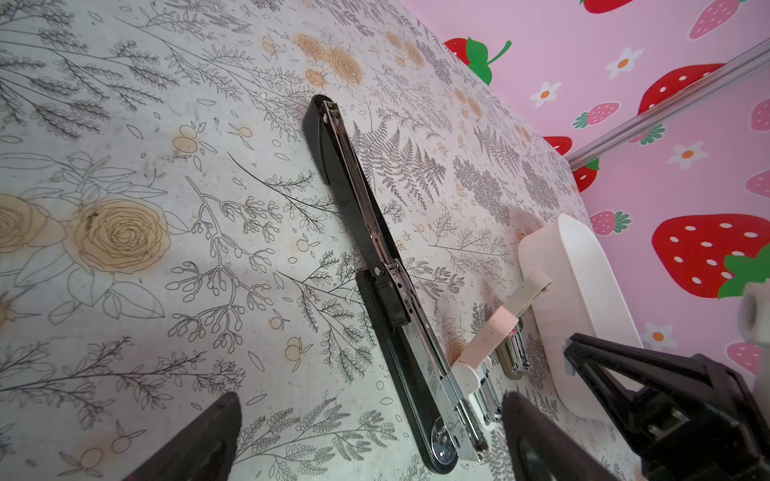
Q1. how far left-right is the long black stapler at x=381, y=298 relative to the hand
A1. Right 0.008 m

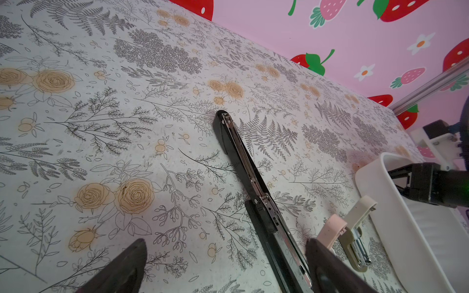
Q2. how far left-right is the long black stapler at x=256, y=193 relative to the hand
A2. Right 0.040 m

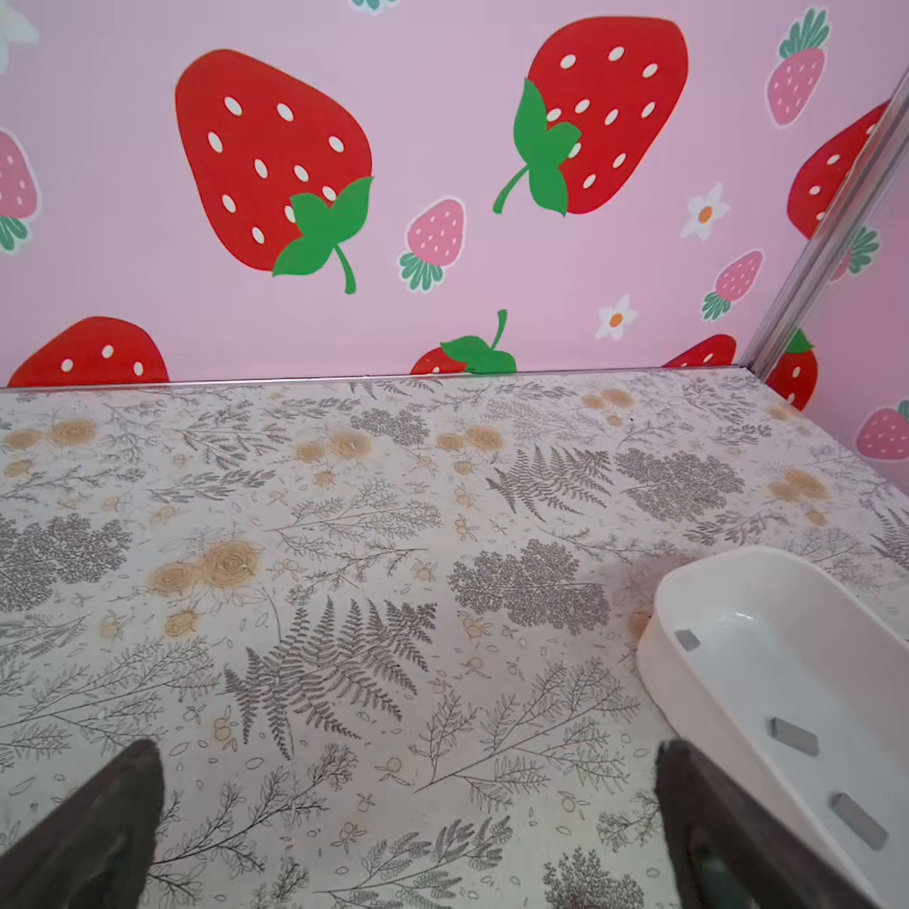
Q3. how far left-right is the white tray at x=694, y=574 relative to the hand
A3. Right 0.206 m

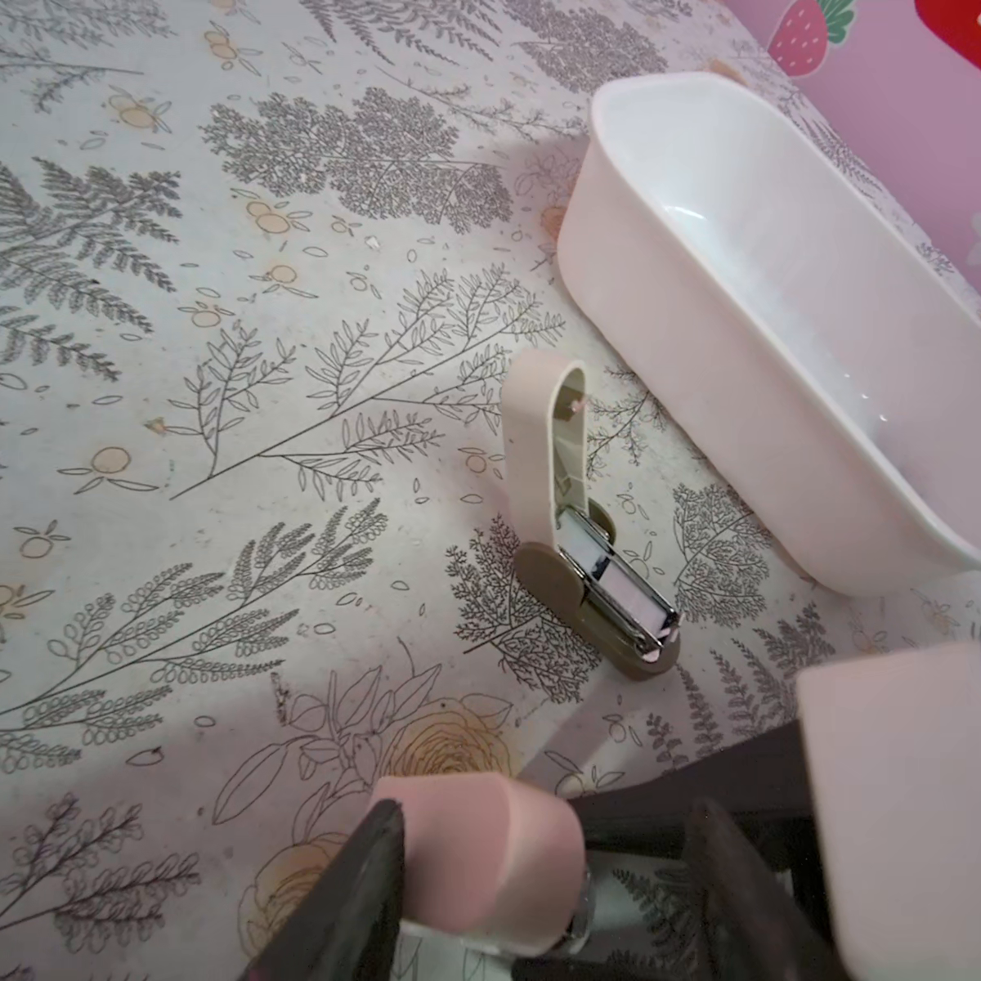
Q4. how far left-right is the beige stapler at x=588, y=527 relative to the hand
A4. Right 0.014 m

